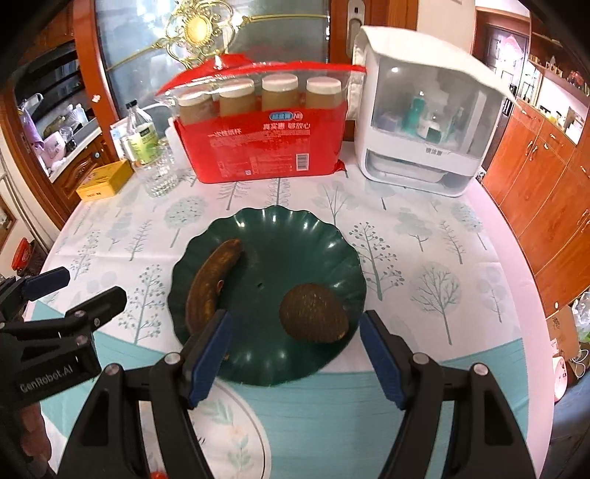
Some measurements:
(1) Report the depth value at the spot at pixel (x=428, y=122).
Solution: 28.1 cm
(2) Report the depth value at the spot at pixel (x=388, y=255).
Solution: 30.3 cm
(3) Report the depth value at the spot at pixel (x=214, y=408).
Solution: 19.1 cm
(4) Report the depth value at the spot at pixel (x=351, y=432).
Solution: 17.5 cm
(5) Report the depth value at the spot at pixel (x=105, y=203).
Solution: 40.4 cm
